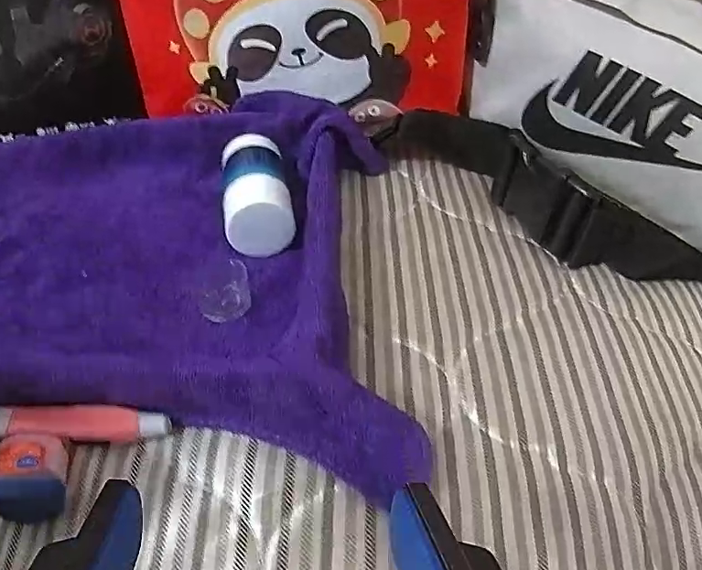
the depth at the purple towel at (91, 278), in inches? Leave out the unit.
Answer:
11.3
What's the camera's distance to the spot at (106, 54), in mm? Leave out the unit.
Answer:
358
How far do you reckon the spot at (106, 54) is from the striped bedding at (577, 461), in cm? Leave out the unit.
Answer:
38.9
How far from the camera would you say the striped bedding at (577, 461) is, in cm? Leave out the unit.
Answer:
21.2
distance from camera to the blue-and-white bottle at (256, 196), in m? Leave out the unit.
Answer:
0.276
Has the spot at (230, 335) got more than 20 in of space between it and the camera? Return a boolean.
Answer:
False
